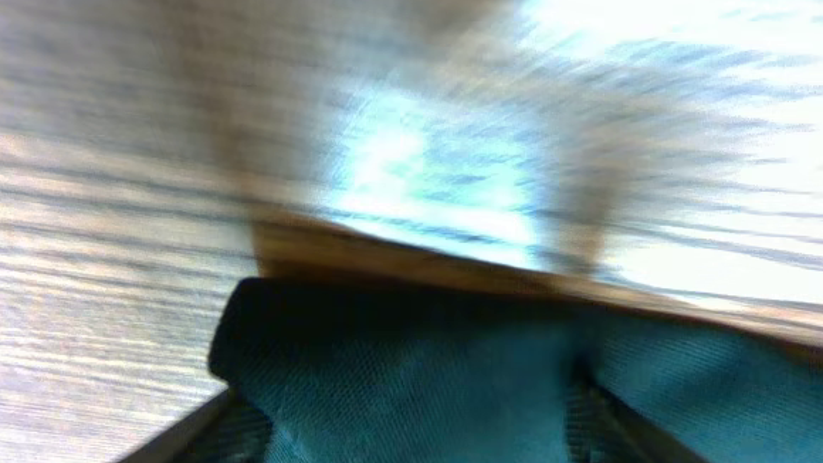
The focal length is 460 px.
how far should the hand go to the side and up or down to be in front of the grey garment at x=405, y=381
I need it in mm. A rough figure will do.
Left by 3 millimeters and up by 5 millimeters
What's the range from the camera to the grey garment at x=405, y=381? I need it in mm. A rough figure will do.
92 millimeters
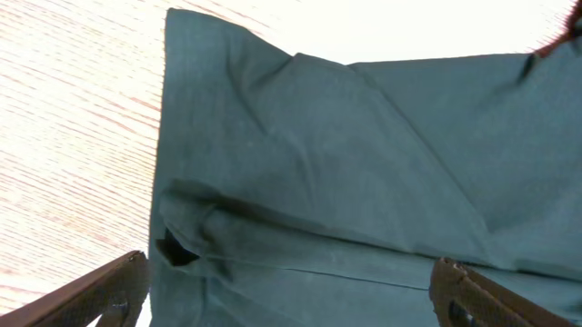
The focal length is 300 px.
What's the range from the camera to the grey garment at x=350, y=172? I need it in mm. A rough figure will do.
248 millimeters
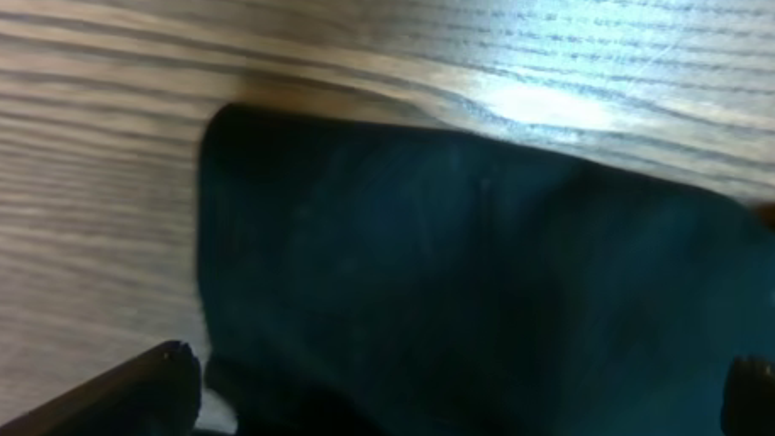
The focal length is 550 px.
What's the range from the camera to the grey garment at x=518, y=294? I need it in mm. A rough figure will do.
170 millimeters
